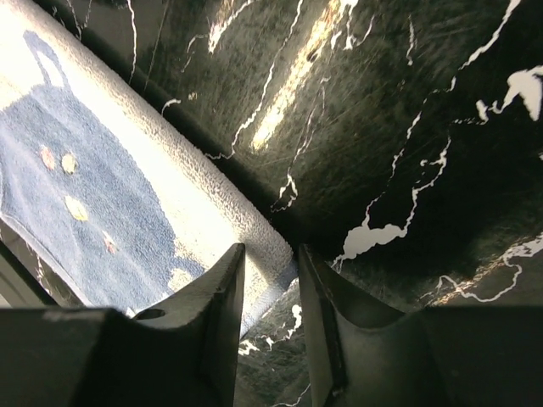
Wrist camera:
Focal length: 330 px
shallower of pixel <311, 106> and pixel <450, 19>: pixel <450, 19>
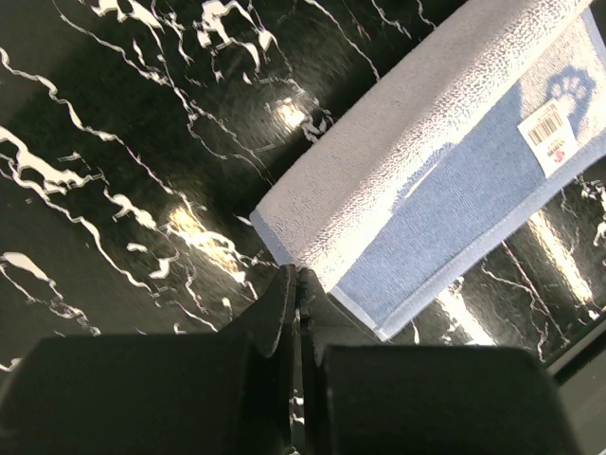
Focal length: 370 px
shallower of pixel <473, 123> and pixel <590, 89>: pixel <473, 123>
